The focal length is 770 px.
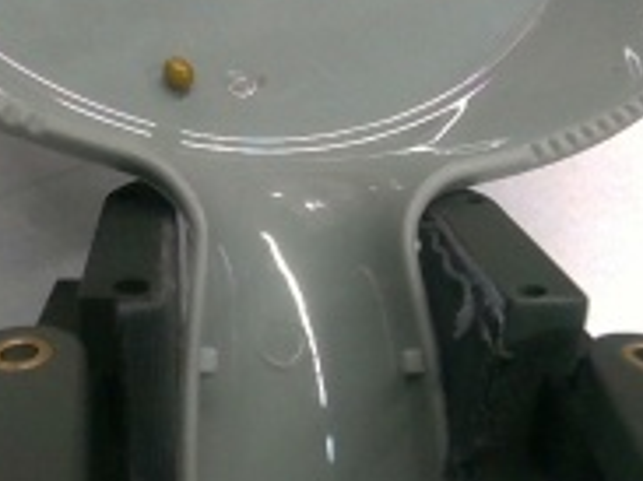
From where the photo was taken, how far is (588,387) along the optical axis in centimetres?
7.5

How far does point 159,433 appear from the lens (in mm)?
77

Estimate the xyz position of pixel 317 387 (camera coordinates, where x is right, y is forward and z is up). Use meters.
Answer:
(-0.001, 0.087, -0.017)

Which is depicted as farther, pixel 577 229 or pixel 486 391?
pixel 577 229

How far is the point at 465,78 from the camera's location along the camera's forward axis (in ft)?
0.426

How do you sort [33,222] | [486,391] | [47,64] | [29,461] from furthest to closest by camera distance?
[33,222]
[47,64]
[486,391]
[29,461]

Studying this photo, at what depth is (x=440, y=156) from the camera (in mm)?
106

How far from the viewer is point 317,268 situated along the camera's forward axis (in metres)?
0.095

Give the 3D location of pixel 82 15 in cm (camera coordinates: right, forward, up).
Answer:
(-3.8, 12.0, 3.5)

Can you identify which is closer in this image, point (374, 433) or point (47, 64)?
point (374, 433)

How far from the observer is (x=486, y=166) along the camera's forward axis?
0.100 meters

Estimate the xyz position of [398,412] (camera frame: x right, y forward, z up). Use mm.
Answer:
(9, 85, -19)

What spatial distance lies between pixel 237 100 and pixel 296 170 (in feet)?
0.077

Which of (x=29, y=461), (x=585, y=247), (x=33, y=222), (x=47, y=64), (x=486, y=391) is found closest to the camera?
(x=29, y=461)

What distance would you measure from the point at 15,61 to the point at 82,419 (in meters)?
0.070

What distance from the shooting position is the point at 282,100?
12.4 cm

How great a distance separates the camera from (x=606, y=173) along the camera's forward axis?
0.685 ft

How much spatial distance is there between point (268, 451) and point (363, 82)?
0.225ft

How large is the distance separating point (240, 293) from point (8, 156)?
0.089m

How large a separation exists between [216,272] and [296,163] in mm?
24

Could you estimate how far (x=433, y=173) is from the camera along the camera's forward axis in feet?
0.331

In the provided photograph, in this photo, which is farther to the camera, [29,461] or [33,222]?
[33,222]
